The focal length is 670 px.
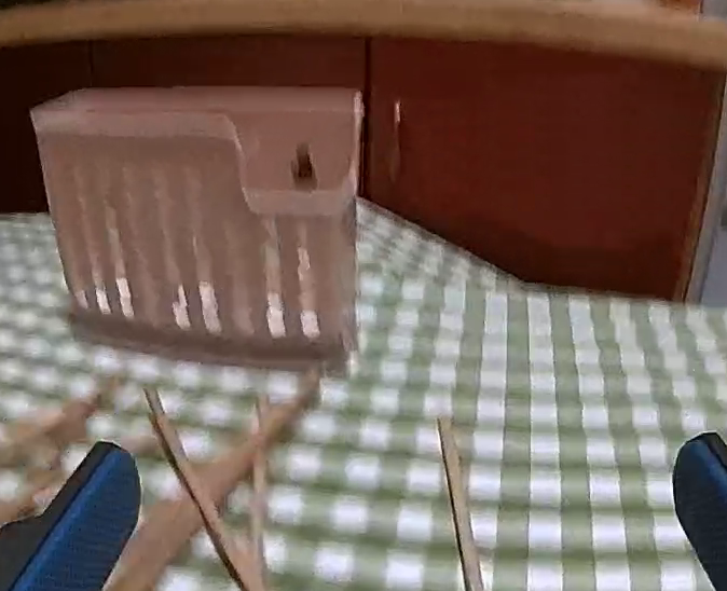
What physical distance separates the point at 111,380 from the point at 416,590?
21.9 centimetres

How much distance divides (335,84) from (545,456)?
1.632ft

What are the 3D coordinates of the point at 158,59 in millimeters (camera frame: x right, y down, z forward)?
(-246, -276, 723)

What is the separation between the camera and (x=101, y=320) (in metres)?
0.390

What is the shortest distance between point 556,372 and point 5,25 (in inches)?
31.78

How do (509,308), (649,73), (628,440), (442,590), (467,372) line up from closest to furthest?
(442,590)
(628,440)
(467,372)
(509,308)
(649,73)

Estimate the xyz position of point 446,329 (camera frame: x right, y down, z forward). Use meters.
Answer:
(0.052, 0.022, 0.420)

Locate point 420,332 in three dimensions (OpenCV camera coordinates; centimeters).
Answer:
(3.6, 2.4, 41.8)

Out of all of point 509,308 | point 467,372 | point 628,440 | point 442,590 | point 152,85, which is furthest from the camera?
point 152,85

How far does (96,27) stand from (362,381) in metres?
0.596

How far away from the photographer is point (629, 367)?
0.379 meters

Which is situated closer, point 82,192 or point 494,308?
point 82,192

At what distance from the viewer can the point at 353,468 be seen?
31.0 cm

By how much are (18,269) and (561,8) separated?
54.7 centimetres

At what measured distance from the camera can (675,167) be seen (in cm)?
63.5

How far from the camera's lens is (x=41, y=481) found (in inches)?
11.47

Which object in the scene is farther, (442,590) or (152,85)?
(152,85)

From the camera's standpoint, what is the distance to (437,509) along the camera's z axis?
0.286 metres

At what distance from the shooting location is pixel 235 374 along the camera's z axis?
0.376m

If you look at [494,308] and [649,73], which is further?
[649,73]

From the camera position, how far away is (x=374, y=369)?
1.260 ft

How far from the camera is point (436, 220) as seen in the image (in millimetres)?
732

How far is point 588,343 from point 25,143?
0.791 m
